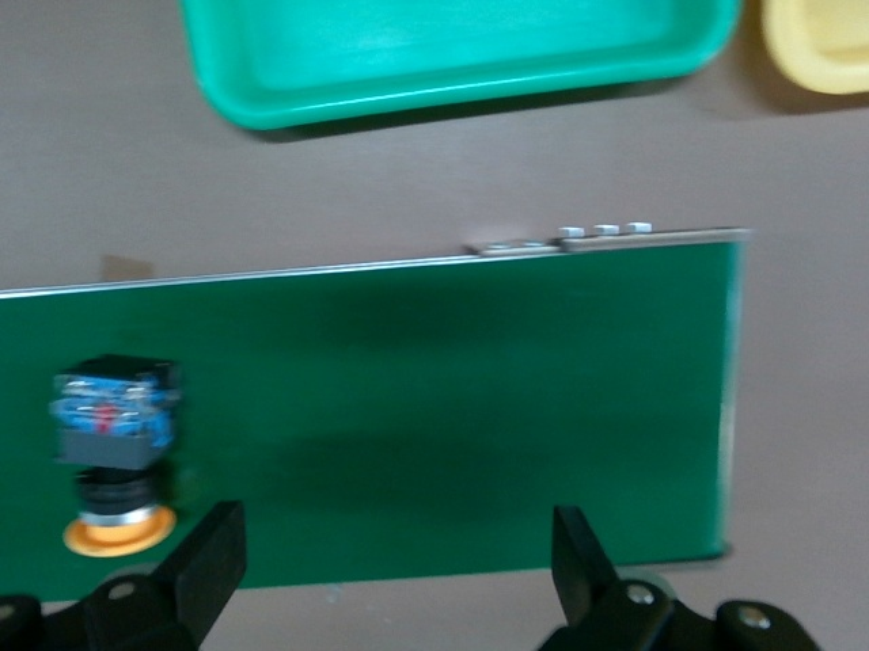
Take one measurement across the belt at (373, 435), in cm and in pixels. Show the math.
True size: about 14.7 cm
Edge pixels: (363, 264), (383, 580)
Size in the image = sqrt((383 - 363)^2 + (580 - 264)^2) = 317 px
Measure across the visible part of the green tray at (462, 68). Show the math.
True size: about 23.8 cm
Edge pixels: (193, 65), (702, 65)
Size in the image = 702 - 193 = 509 px
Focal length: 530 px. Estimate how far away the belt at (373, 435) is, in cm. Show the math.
Distance from the camera = focal length * true size / size in the image = 530 * 14.7 / 317 = 24.6 cm
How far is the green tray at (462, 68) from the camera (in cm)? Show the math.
Distance from the camera = focal length * true size / size in the image = 530 * 23.8 / 509 = 24.8 cm
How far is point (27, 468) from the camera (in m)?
0.236
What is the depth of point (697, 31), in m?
0.244
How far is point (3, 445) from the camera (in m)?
0.234
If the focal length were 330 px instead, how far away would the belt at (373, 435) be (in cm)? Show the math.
Distance from the camera = focal length * true size / size in the image = 330 * 14.7 / 317 = 15.3 cm
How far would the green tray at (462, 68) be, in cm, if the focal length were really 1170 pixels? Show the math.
Distance from the camera = focal length * true size / size in the image = 1170 * 23.8 / 509 = 54.7 cm
